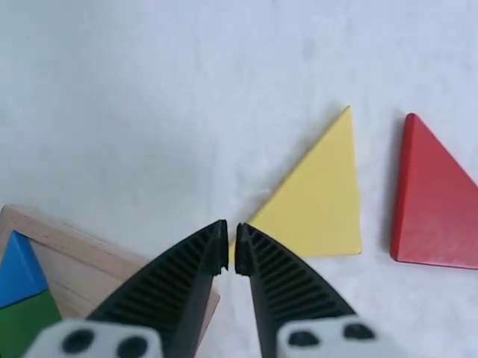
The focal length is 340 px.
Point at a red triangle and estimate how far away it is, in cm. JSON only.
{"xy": [433, 202], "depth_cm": 15.5}
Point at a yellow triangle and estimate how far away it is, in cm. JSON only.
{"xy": [321, 202], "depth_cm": 16.4}
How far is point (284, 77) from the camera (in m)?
0.167
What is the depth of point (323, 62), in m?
0.164
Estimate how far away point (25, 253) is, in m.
0.184
